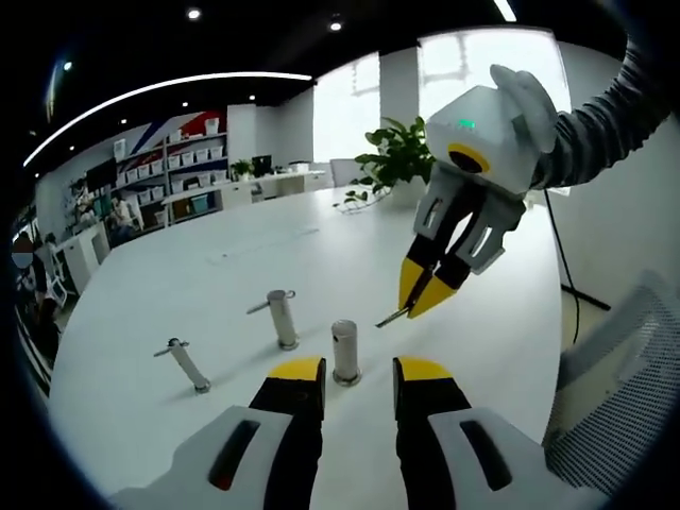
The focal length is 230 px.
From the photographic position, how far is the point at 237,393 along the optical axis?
16.1 cm

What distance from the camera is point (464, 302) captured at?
0.288m

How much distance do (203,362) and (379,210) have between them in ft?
2.314

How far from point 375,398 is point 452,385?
119mm

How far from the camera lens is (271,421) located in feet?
0.168

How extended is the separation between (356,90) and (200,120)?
3.793 meters

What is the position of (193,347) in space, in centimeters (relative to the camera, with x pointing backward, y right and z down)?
(-20.3, -19.0, 10.5)

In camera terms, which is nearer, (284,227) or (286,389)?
(286,389)

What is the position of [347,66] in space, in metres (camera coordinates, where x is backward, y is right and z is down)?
(-2.899, -0.097, -3.451)

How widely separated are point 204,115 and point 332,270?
19.514 feet

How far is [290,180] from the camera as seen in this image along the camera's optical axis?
3.407 meters

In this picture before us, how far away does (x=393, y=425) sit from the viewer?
14.2 centimetres

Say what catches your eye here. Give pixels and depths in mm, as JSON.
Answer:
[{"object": "leafy green potted plant", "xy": [400, 155], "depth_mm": 727}]

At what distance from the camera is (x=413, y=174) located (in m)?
0.703

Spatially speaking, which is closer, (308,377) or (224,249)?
(308,377)

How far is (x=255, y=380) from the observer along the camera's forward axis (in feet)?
0.583

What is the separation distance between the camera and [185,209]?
363.8cm

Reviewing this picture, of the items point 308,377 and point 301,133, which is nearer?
point 308,377
